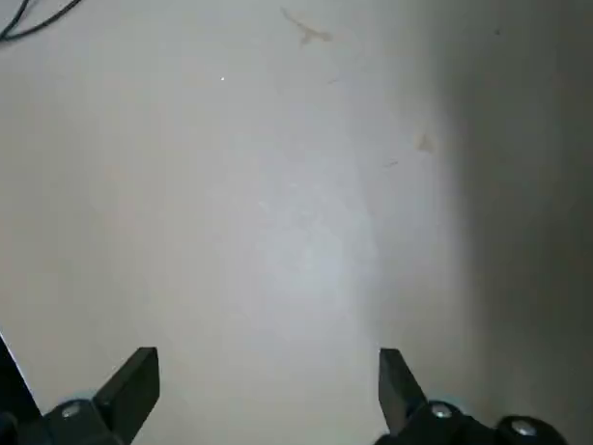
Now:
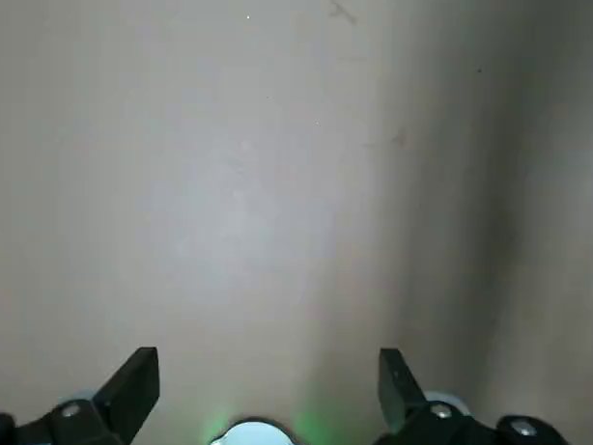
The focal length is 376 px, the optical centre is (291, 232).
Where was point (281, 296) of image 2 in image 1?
[347, 350]
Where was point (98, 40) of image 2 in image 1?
[103, 150]
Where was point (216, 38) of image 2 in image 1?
[200, 109]
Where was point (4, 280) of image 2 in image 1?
[94, 384]
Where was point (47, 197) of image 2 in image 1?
[105, 303]
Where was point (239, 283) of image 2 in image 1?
[299, 345]
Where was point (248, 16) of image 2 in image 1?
[223, 77]
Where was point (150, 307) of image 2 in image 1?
[221, 386]
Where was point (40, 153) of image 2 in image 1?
[88, 266]
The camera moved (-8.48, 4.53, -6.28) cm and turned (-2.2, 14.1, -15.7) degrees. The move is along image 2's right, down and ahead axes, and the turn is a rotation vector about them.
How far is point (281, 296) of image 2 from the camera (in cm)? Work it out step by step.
In image 1: (347, 350)
Lens distortion: small
With the camera's turn undone = (347, 350) rotated by (2.2, -14.1, 15.7) degrees = (223, 333)
Parallax in x = 223 - 281 = -58 px
Pixels from centre = 223 - 291 = -68 px
Depth = (focal length * move right - pixels from centre * move ahead) / parallax = (376 * (-8.48) - (-68) * (-6.28)) / (-58) = (-3188.48 - 427.04) / (-58) = -3615.52 / (-58) = 62.3 cm
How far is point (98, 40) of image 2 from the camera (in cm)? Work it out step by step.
In image 1: (103, 150)
Lens distortion: small
With the camera's turn undone = (103, 150) rotated by (2.2, -14.1, 15.7) degrees = (5, 49)
Parallax in x = 5 - 98 = -93 px
Pixels from centre = 5 - 291 = -286 px
Depth = (focal length * move right - pixels from centre * move ahead) / parallax = (376 * (-8.48) - (-286) * (-6.28)) / (-93) = (-3188.48 - 1796.08) / (-93) = -4984.56 / (-93) = 53.6 cm
